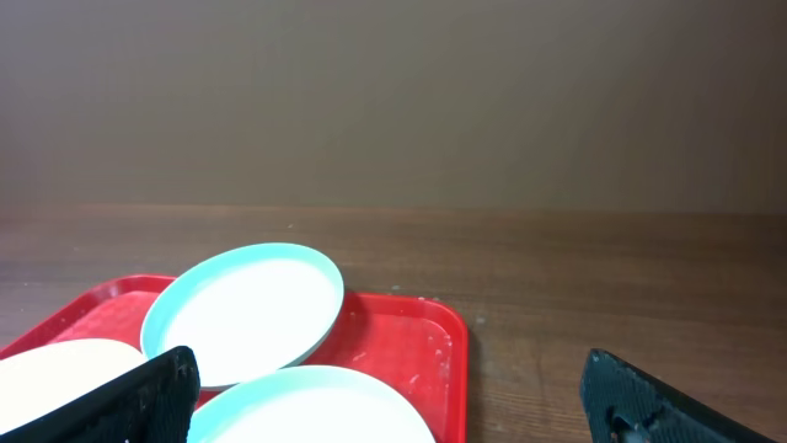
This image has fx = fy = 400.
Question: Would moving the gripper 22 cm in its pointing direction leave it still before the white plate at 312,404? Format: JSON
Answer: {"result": false}

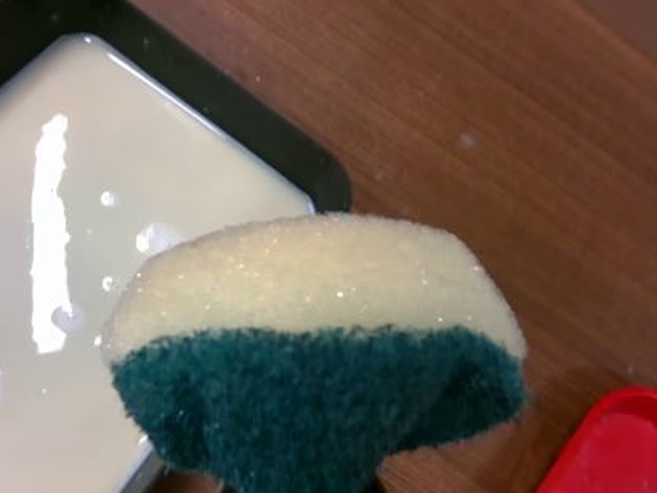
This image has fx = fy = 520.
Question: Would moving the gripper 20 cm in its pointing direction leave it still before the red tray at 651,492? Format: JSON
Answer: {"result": false}

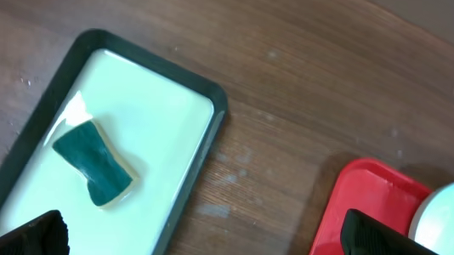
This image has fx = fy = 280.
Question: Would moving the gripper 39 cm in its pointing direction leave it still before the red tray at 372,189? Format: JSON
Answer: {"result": false}

